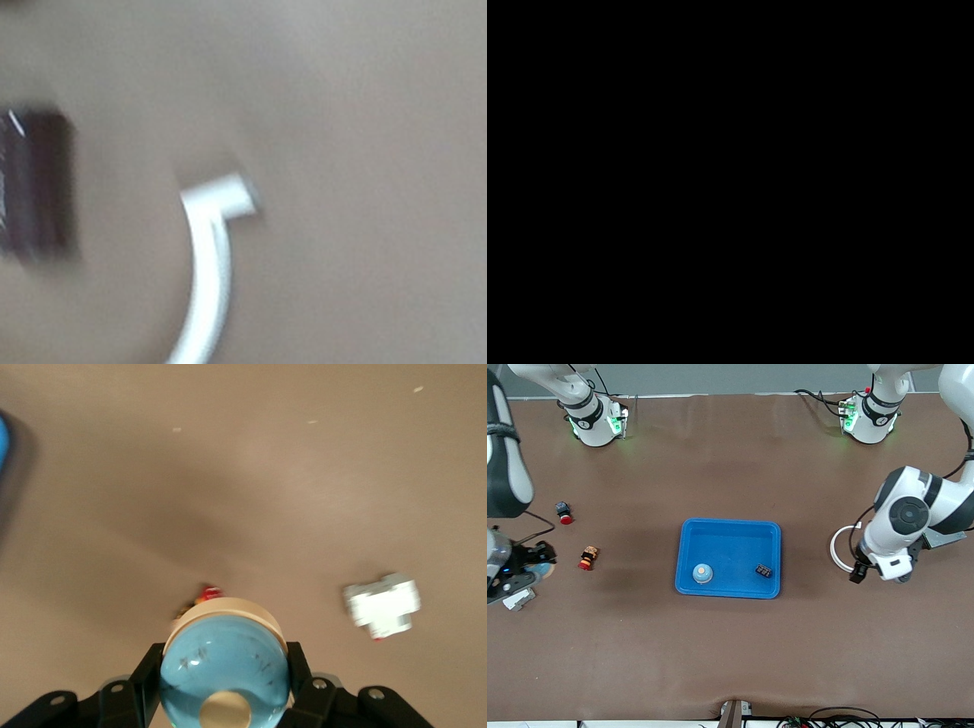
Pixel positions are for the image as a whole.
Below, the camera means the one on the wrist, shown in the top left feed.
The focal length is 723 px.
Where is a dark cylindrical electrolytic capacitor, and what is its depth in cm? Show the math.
Pixel: (28, 182)
Endpoints: (29, 105), (33, 260)
Size in the image = √((33 − 29)² + (260 − 105)²) = 155 px
Real size ≈ 6.4 cm
Depth = focal length × real size ÷ size in the image = 723 × 6.4 ÷ 155 = 29.9 cm
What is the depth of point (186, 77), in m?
0.304
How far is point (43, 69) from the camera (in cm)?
31.0
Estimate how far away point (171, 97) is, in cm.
30.6
